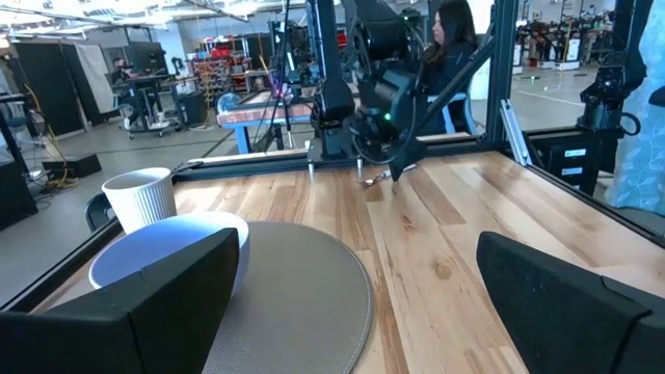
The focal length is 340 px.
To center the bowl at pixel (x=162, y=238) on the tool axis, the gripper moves 21.2 centimetres to the left and 13.0 centimetres down.
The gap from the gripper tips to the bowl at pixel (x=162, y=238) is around 35.3 centimetres.
